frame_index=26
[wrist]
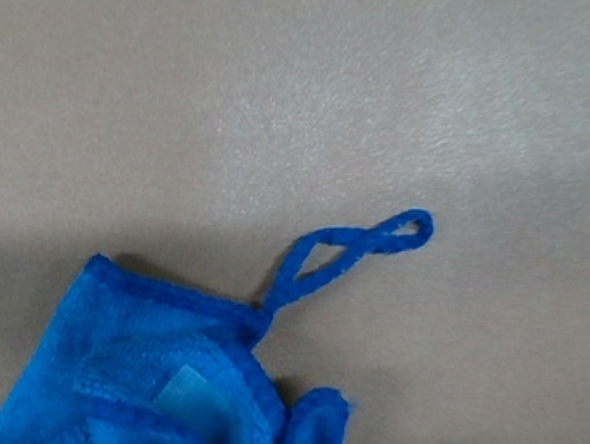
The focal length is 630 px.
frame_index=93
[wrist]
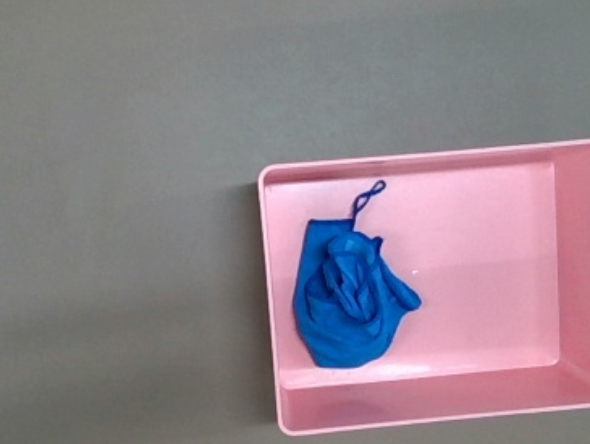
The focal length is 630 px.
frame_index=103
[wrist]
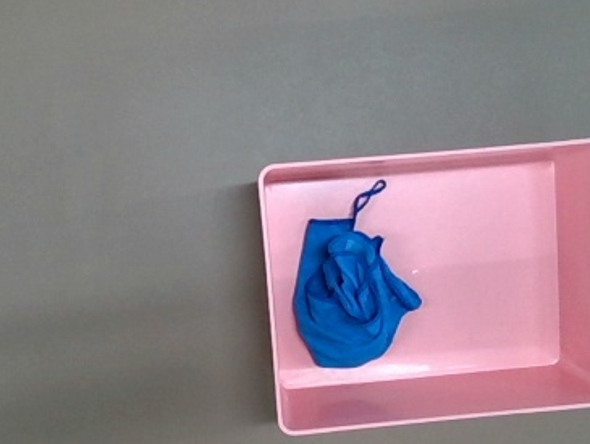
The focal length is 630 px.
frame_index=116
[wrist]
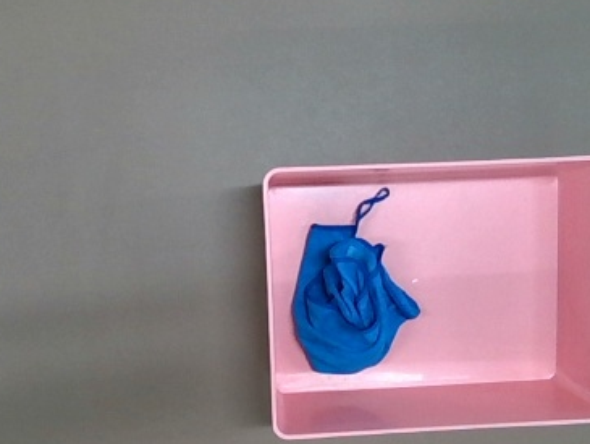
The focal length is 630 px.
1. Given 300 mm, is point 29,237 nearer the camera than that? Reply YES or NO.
NO
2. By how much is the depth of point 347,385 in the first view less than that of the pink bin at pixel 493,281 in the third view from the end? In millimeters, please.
508 mm
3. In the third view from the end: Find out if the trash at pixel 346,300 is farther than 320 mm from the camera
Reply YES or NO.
YES
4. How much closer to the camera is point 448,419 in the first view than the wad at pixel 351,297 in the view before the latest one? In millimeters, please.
439 mm
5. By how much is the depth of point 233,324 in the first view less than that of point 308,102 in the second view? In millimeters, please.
493 mm
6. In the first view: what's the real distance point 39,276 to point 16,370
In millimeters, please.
25 mm
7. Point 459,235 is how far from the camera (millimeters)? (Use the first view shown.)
163 mm
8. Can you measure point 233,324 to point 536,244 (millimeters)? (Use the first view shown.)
80 mm
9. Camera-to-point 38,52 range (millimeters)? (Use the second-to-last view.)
608 mm
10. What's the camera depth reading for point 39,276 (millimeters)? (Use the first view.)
152 mm
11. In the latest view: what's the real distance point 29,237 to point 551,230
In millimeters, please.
537 mm
